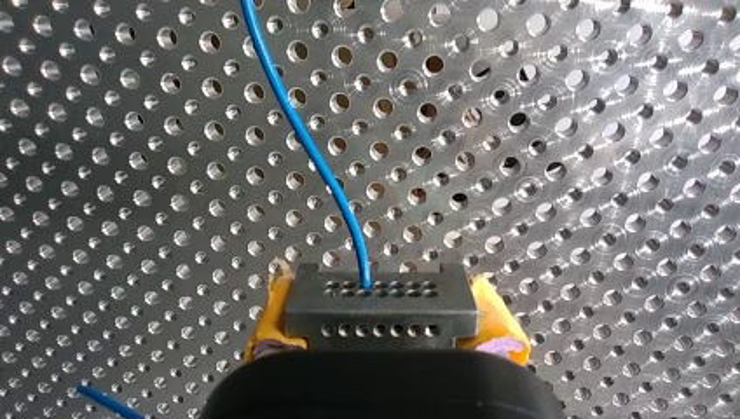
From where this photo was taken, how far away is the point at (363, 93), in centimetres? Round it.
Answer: Maybe 24 cm.
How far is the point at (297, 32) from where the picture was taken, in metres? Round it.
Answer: Somewhere near 0.23 m.
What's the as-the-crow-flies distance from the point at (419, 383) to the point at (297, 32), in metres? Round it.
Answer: Best guess: 0.19 m.
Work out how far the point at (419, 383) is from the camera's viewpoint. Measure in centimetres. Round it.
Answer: Its depth is about 8 cm.
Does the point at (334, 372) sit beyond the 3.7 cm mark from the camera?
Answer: Yes
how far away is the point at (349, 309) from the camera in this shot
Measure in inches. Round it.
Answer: About 4 in from the camera.
